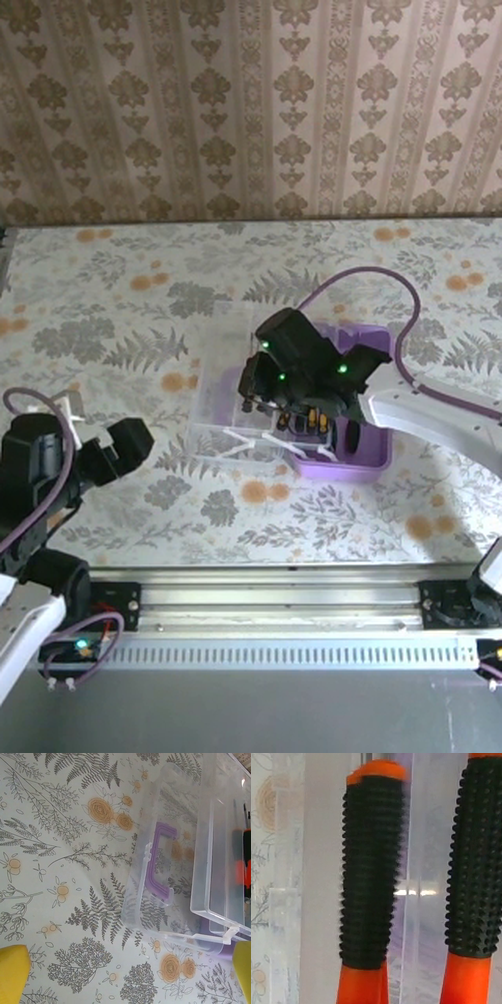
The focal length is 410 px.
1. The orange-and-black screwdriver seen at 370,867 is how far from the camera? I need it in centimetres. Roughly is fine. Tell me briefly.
I'd say 9 cm.
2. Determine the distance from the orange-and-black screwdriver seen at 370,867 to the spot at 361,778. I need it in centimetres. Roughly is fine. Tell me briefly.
~2 cm
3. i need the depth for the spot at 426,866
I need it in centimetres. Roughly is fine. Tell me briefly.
22 cm from the camera.
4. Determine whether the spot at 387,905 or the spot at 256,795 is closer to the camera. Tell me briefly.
The spot at 387,905 sits closer.
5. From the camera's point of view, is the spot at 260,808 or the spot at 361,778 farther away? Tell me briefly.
The spot at 260,808, by depth.
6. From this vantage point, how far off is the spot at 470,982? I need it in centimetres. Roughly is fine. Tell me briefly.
The camera is 9 cm from the spot at 470,982.
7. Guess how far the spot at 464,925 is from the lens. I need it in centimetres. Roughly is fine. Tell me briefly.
9 cm from the camera.
